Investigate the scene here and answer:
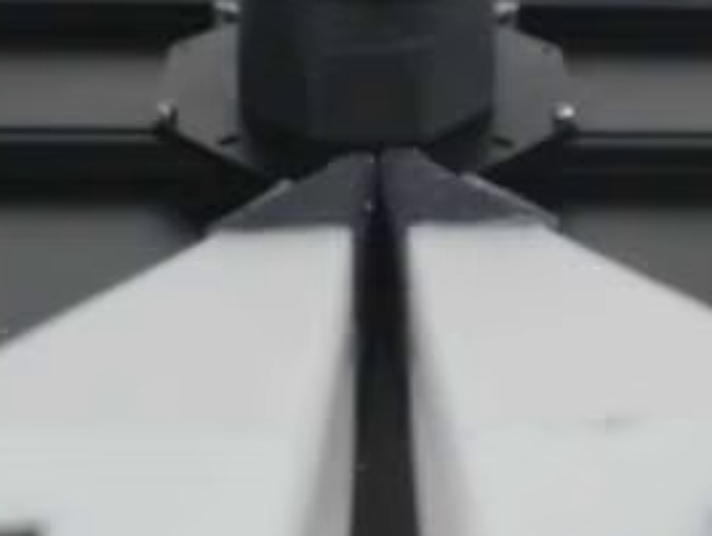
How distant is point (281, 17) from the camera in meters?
0.750

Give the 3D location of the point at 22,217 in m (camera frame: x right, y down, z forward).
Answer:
(-0.148, -0.023, 0.761)

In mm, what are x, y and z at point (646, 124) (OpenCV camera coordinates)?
(143, -71, 831)

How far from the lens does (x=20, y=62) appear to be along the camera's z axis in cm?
89.7

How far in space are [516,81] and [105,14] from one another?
9.69 inches

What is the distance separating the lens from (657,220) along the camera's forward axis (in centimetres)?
75.2

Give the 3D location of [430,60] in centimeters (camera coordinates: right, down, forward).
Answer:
(3.3, -9.2, 75.0)

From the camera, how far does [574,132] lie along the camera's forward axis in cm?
78.3

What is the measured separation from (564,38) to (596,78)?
5.0 cm

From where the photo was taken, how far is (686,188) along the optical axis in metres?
0.776

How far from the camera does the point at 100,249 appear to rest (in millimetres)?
737

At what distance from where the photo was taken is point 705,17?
91.4cm

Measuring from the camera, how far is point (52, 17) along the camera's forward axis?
92.8cm

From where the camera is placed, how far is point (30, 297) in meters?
0.706
